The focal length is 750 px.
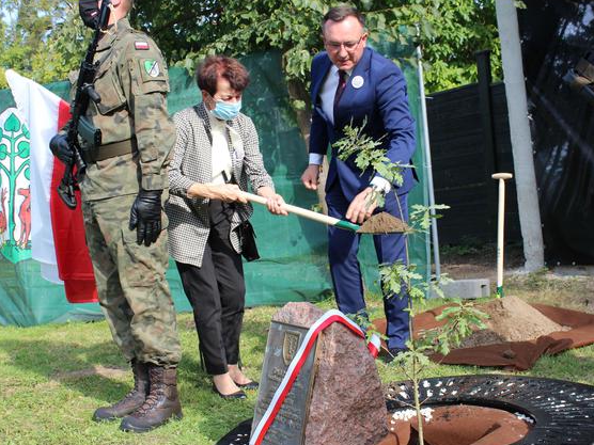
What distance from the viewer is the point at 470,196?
9.85 meters

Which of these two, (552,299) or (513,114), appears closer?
(552,299)

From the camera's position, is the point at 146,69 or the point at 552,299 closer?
the point at 146,69

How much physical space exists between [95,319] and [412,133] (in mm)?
4263

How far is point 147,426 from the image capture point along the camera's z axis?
3.48 m

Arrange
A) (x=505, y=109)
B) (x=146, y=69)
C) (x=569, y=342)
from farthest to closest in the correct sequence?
(x=505, y=109) → (x=569, y=342) → (x=146, y=69)

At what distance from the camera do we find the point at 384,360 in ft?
14.0

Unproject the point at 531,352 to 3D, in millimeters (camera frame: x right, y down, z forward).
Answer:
(1320, 734, 4258)

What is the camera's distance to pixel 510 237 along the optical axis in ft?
30.5

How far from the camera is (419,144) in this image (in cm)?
633

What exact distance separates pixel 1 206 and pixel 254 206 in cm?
263

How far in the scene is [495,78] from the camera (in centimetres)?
1356

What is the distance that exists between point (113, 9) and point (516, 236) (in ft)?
22.0

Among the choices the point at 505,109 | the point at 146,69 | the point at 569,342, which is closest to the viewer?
the point at 146,69

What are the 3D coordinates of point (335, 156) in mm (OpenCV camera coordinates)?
(212, -360, 4096)

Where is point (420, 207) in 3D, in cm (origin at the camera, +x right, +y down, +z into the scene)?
(41, -5, 251)

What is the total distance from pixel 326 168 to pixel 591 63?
10.0 ft

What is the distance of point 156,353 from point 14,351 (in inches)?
114

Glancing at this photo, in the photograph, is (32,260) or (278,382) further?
(32,260)

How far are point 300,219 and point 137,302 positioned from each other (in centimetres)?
321

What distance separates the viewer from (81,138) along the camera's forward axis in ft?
12.0

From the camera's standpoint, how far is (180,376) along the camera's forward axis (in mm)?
4539

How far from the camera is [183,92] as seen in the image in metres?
6.71
